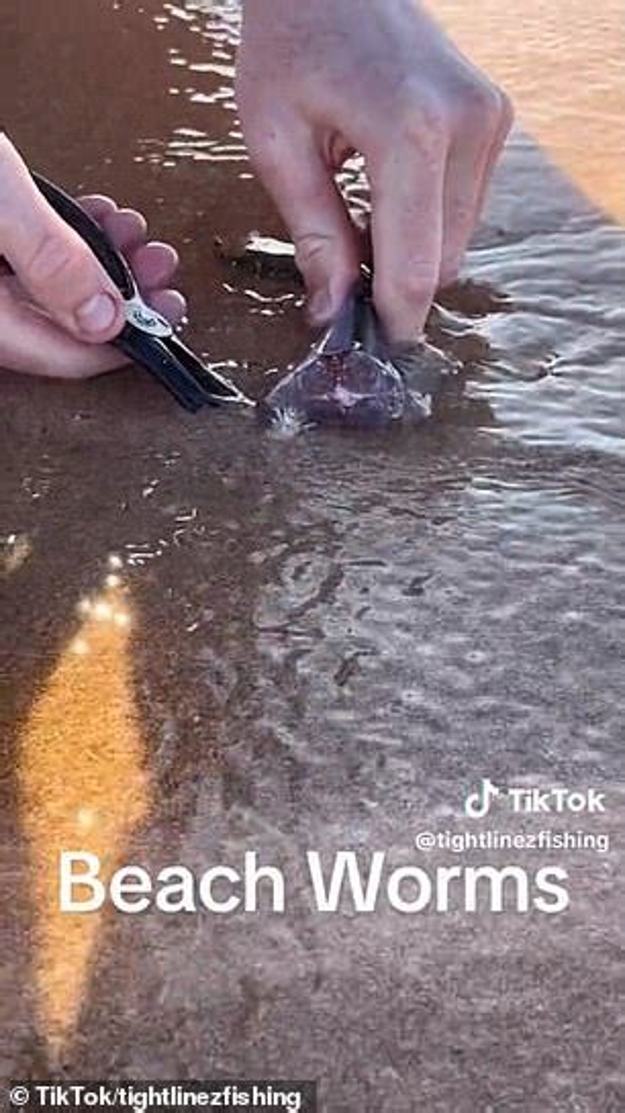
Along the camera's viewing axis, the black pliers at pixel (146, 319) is 84.6 cm out.
